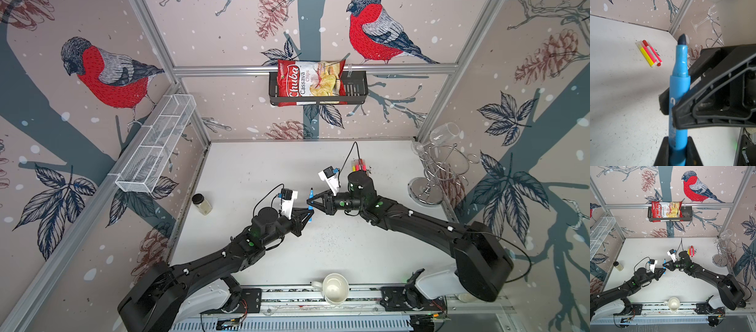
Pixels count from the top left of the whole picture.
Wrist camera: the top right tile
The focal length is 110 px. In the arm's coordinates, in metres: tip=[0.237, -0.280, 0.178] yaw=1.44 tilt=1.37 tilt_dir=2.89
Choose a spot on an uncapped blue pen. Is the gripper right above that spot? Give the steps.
Uncapped blue pen: pixel (679, 86)
Where the gripper would land: (676, 141)
Offset right in the image ≈ -0.024 m (measured in the arm's xy plane; from this camera angle, the point appears right of the landing spot)
Offset up in the image ≈ 0.013 m
Image right, in the arm's axes = (cos(yaw), sin(yaw)) = (cos(1.44), sin(1.44)) = (0.130, 0.991)
Image up, in the arm's axes = (-sin(yaw), cos(yaw)) = (-0.991, 0.130)
Move = offset right · image right + offset up · image up = -0.024 · (0.130, 0.991) + 0.013 · (-0.991, 0.130) = (-0.016, -0.022) m
Goal = tip + move = (0.237, -0.280) + (-0.016, -0.022) = (0.221, -0.302) m
Distance to move = √((-0.016)² + (-0.022)²) = 0.027 m
Lined up (within 0.02 m)? 0.027 ≥ 0.02, so no
